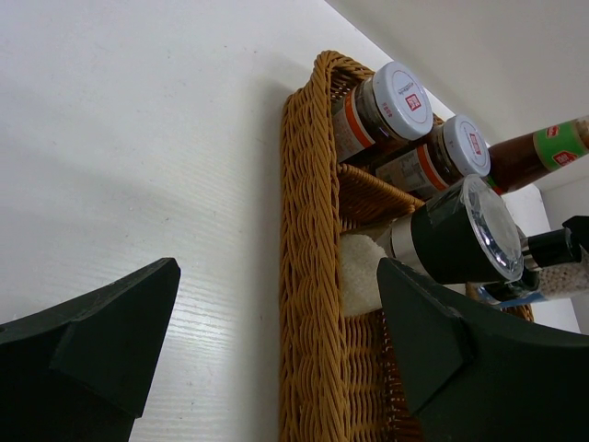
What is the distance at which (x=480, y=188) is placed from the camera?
0.198 m

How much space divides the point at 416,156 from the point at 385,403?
0.216 m

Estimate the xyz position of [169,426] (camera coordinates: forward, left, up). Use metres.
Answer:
(0.193, 0.064, -0.109)

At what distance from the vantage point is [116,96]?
0.238 metres

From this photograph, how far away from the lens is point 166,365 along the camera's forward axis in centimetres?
20.3

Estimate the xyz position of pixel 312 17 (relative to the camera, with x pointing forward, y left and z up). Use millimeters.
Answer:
(428, -30, 251)

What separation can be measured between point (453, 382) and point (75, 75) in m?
0.262

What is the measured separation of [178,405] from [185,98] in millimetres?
212

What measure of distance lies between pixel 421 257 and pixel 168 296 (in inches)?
5.52

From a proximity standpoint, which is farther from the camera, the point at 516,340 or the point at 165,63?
the point at 165,63

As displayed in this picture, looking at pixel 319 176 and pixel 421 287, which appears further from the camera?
pixel 319 176

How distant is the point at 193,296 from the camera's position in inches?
8.89

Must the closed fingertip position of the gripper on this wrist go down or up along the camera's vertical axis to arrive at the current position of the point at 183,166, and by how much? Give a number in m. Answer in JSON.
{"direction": "up", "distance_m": 0.059}

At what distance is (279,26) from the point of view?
14.98 inches

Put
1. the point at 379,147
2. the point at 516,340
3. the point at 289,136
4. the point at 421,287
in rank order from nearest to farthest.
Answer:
the point at 516,340 → the point at 421,287 → the point at 379,147 → the point at 289,136

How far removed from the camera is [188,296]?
224 millimetres

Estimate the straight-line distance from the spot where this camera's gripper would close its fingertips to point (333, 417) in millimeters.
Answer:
96

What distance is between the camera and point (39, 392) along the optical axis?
6.7 cm

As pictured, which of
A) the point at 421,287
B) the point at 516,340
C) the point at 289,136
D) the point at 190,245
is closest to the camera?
the point at 516,340

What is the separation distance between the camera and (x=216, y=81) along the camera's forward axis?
298 mm

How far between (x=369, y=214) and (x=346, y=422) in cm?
18.1

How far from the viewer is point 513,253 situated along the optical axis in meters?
0.194

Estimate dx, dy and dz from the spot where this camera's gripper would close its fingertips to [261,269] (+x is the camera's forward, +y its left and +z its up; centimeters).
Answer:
(11.4, 1.4, -1.5)

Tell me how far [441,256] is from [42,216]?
21.6 centimetres

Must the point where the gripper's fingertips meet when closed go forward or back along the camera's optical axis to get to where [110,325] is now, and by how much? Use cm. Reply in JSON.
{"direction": "back", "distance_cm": 5.5}

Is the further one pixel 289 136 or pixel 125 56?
pixel 289 136

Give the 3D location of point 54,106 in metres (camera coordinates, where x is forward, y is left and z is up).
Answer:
(0.212, 0.139, 0.072)
